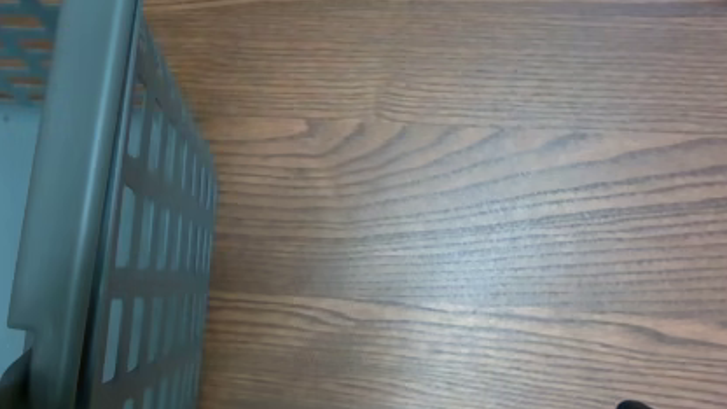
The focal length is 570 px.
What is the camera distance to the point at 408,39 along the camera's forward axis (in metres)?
0.404

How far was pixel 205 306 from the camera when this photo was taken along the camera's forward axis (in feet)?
1.180

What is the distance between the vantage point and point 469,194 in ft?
1.274

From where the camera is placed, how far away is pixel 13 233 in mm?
352

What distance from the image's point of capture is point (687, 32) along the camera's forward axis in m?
0.408

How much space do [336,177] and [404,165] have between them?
1.83 inches

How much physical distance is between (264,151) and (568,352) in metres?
0.239

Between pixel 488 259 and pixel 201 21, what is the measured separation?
10.23 inches

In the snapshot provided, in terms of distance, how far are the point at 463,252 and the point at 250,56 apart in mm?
200

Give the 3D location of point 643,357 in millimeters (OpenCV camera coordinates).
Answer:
(176, 97, 375)

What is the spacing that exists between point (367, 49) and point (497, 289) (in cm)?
18.4

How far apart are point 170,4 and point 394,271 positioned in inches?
9.85

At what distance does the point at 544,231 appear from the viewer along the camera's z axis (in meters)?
0.386

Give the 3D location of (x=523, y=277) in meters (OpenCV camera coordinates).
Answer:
(0.102, 0.048, 0.381)

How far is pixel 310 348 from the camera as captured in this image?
1.215ft

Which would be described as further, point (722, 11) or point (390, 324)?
point (722, 11)

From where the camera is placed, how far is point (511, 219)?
0.386 meters

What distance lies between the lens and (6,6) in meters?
0.254

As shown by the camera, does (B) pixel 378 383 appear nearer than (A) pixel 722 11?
Yes

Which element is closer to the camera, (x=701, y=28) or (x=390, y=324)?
(x=390, y=324)

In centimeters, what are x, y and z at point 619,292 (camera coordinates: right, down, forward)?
(16.2, 5.7, 38.1)
